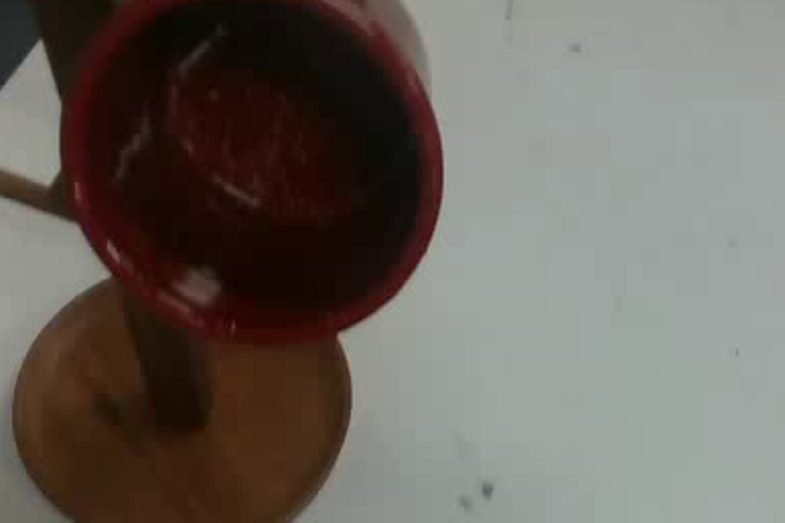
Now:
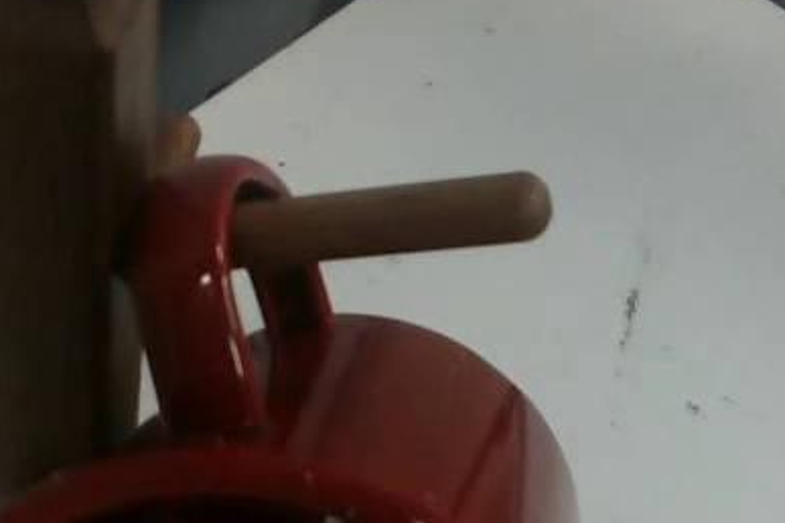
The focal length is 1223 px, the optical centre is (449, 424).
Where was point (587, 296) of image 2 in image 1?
out of view
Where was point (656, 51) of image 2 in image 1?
out of view
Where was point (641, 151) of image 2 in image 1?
out of view
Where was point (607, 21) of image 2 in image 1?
out of view
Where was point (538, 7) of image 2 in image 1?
out of view
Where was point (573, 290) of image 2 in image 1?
out of view
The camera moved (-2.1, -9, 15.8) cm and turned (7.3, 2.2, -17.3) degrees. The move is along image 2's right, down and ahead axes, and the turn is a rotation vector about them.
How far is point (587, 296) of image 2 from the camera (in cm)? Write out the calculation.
Match in image 1: out of view, so can't triangulate
Depth: about 58.1 cm
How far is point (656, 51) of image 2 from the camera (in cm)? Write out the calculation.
Match in image 1: out of view, so can't triangulate
Depth: about 70.2 cm
